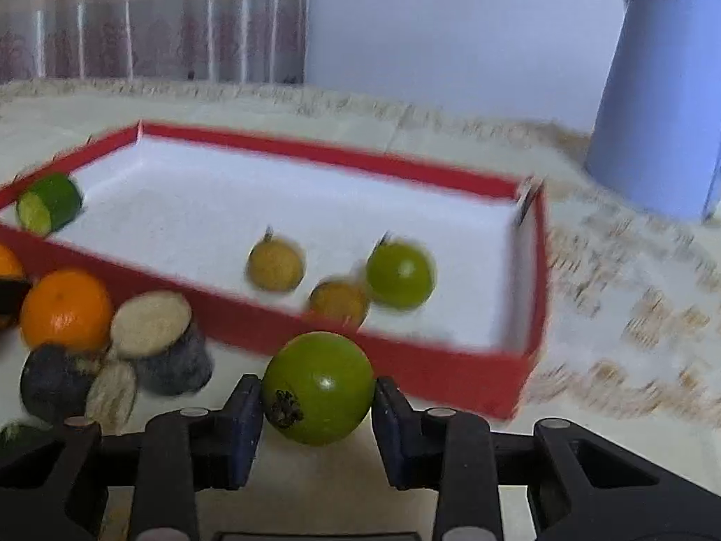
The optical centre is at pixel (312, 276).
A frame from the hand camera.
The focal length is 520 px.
Operator: Measured from the camera, what are the coordinates of the blue kettle along x right, y down, z forward? Please use mm.
Robot: 321, -103, 397
